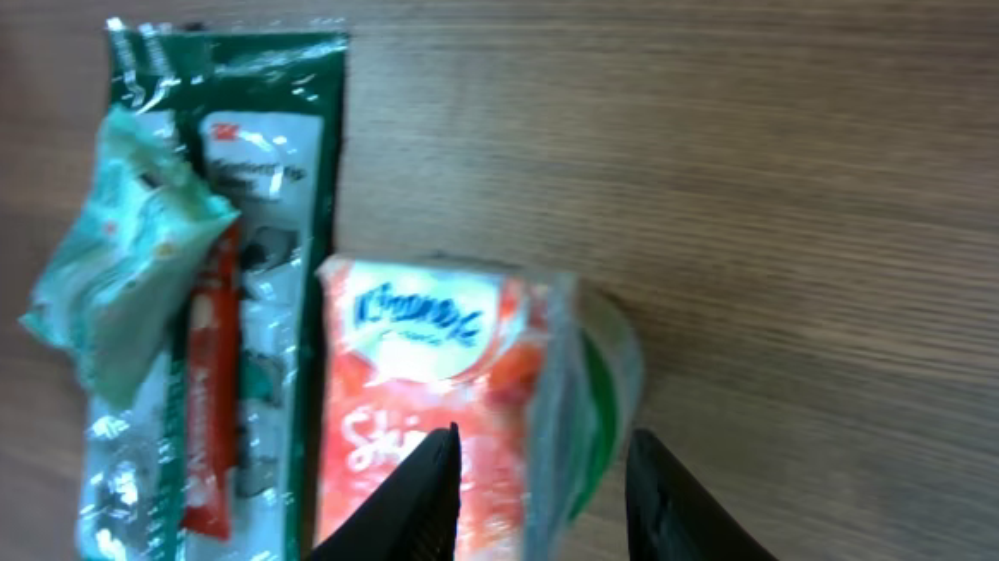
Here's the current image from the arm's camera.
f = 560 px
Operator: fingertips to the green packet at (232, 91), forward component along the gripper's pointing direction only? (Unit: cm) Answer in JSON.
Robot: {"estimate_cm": 19.8}
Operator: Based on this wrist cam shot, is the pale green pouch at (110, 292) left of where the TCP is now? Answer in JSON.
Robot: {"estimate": true}
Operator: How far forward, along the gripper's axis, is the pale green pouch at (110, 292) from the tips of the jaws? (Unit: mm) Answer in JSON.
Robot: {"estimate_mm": 122}
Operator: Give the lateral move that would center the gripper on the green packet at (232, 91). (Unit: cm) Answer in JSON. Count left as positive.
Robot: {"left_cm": 14.9}
